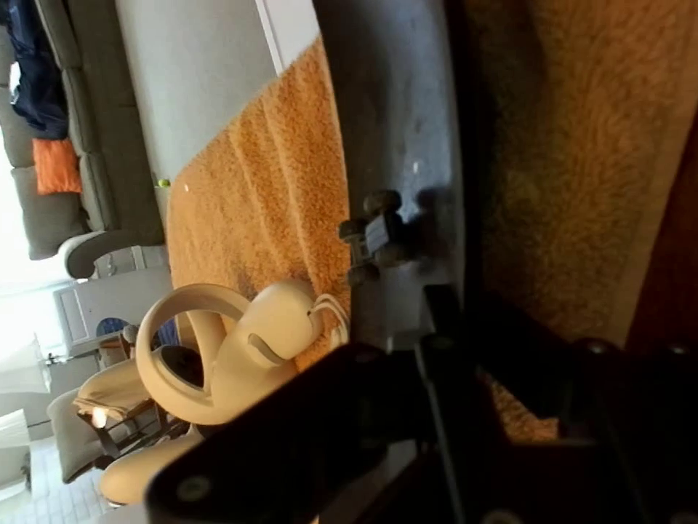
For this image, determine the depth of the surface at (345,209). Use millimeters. 261 mm
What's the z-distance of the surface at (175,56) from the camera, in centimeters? 340.5 cm
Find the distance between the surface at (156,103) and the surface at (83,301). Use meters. 1.653 m
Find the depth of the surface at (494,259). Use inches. 7.0 in
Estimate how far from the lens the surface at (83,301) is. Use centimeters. 428.6 cm
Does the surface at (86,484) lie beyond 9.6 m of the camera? no
